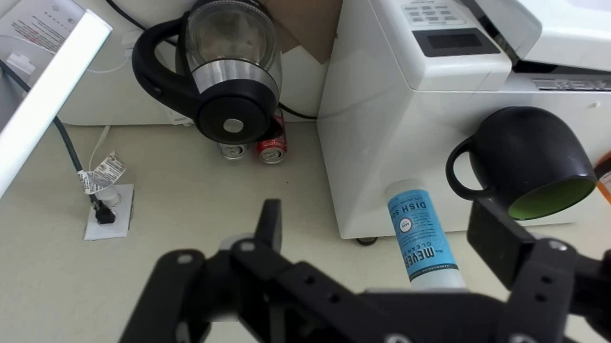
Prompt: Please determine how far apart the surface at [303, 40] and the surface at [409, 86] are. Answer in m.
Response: 0.327m

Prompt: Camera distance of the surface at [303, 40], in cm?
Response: Maybe 63.0cm.

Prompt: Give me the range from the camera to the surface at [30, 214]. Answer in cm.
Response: Around 61.8cm.

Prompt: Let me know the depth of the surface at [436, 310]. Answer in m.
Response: 0.088m from the camera.

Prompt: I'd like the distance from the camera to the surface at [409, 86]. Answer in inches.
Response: The depth is 14.2in.

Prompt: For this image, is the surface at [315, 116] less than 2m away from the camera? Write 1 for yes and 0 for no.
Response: 1

